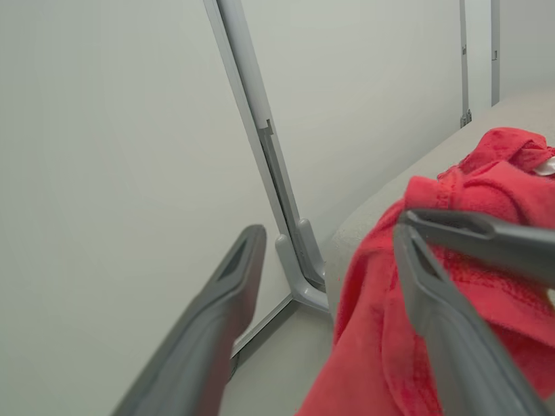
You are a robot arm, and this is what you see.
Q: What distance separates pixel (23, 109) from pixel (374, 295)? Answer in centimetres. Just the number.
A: 54.1
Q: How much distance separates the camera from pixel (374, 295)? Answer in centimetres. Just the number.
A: 12.1
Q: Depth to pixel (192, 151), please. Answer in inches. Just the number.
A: 25.2
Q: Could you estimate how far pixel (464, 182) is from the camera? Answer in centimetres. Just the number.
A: 11.0
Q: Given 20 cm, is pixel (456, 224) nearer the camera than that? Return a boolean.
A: true
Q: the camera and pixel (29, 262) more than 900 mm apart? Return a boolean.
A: false
